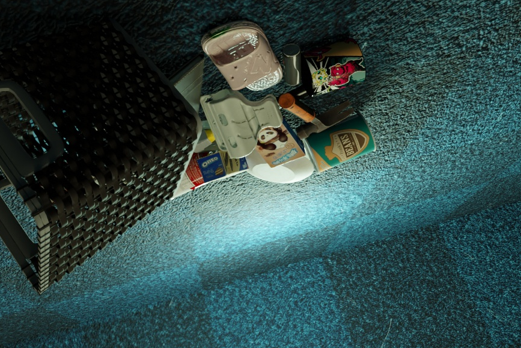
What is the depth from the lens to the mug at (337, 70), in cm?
101.0
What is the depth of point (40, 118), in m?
0.93
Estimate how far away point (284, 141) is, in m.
1.20
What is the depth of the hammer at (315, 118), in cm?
113.7
